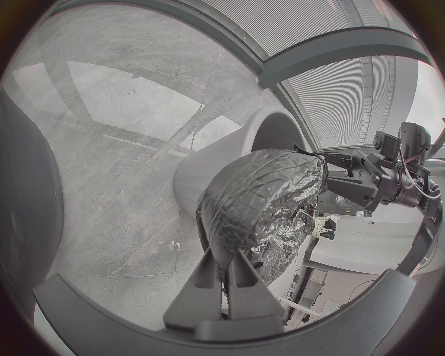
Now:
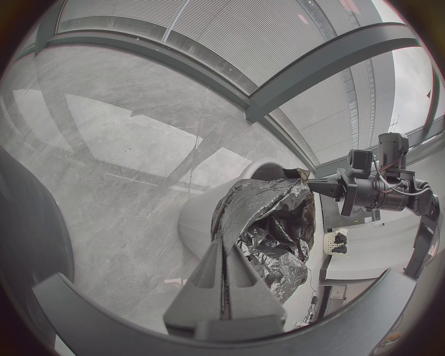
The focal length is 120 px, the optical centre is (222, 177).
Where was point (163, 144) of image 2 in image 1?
[170, 91]
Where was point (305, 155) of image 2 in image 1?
[312, 137]
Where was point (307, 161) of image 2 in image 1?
[314, 144]
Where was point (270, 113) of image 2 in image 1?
[282, 82]
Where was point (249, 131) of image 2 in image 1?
[259, 96]
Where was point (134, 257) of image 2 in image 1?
[128, 204]
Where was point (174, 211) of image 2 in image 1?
[175, 159]
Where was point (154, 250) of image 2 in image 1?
[150, 199]
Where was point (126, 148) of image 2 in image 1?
[130, 91]
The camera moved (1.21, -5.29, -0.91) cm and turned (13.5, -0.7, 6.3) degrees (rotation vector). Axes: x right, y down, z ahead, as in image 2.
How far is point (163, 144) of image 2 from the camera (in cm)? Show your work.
In image 1: (170, 91)
Lens distortion: too large to triangulate
Depth by eye ≈ 31.2 cm
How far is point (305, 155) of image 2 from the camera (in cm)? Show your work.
In image 1: (312, 137)
Lens distortion: too large to triangulate
Depth by eye ≈ 116.4 cm
